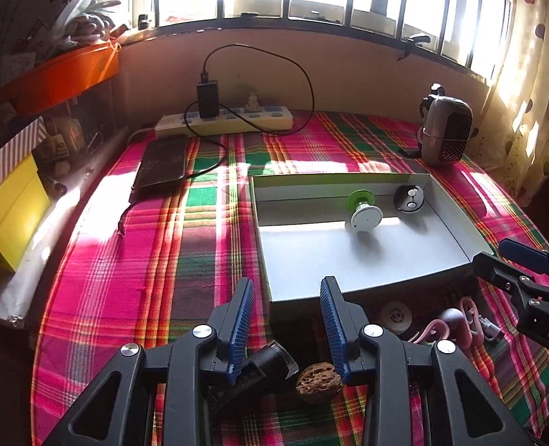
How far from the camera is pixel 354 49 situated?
0.438 m

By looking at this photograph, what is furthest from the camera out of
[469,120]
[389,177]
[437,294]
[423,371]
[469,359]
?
[469,120]

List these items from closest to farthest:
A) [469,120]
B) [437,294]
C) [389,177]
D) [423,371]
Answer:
[423,371] → [437,294] → [389,177] → [469,120]

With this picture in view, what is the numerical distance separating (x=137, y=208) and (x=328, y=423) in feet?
0.958

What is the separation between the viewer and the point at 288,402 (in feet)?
0.445

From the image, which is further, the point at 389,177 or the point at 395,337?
the point at 389,177

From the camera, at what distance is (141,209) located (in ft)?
0.877

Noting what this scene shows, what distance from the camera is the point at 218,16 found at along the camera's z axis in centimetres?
37.2

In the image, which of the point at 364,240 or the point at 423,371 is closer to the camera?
the point at 423,371

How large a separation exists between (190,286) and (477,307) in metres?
0.285

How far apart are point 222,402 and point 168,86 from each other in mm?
569

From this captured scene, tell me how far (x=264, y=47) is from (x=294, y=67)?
0.082 m

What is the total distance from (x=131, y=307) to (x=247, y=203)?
0.543 ft

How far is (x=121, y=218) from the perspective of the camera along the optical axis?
0.244 metres

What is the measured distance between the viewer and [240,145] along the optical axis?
0.391 m

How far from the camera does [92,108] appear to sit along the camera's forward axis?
348 millimetres

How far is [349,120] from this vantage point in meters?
0.513

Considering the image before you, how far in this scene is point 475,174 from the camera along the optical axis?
39.4 centimetres

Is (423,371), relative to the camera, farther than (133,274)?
No

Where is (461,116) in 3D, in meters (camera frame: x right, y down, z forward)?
(0.325, -0.187, 0.311)

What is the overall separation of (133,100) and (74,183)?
25.9cm

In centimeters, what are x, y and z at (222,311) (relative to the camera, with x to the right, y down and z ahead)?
(-2.1, 3.5, 9.3)

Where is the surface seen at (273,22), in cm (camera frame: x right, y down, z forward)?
(-0.7, -42.0, 39.1)
